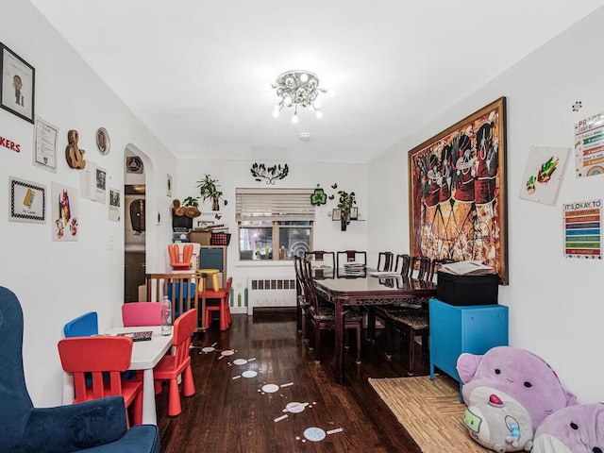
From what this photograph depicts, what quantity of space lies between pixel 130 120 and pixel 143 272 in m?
2.40

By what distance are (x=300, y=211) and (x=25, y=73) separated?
169 inches

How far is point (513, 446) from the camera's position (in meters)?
2.00

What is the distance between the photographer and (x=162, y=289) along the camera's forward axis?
3971 millimetres

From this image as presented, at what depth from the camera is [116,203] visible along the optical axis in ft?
10.1

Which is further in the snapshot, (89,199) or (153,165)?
(153,165)

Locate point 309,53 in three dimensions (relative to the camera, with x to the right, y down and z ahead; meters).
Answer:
(0.05, -1.18, 2.43)

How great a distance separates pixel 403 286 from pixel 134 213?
388cm

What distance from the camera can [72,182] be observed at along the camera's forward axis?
7.71 feet

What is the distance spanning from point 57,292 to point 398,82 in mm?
2847

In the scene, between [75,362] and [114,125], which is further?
[114,125]

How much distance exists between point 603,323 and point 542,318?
17.1 inches

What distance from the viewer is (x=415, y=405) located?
259cm

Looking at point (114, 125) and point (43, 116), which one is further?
point (114, 125)

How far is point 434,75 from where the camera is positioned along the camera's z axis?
279 cm

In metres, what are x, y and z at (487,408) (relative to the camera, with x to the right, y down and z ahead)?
(1.09, 1.07, 2.10)

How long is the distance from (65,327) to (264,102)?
2.35 meters

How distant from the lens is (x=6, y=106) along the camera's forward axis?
1720 millimetres

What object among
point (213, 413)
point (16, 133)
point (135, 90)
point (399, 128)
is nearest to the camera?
point (16, 133)

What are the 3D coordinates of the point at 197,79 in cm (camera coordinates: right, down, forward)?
(-82, -116, 281)

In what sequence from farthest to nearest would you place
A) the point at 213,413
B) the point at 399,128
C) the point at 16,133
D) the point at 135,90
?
the point at 399,128, the point at 135,90, the point at 213,413, the point at 16,133

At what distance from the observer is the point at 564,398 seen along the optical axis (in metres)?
2.05

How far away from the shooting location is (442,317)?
2846 mm
